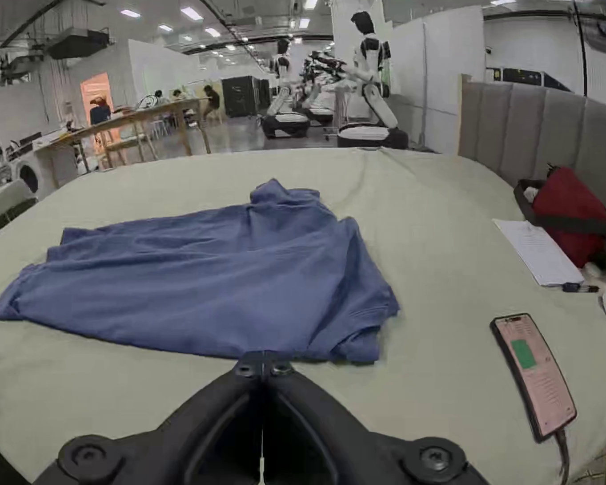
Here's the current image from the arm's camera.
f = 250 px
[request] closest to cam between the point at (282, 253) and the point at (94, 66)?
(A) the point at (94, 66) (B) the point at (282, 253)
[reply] B
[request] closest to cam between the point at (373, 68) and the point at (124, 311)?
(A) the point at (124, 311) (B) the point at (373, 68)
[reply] A
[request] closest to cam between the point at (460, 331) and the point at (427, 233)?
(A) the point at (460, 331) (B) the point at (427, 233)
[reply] A
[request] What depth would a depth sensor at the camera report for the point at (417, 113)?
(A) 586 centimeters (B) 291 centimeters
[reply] B
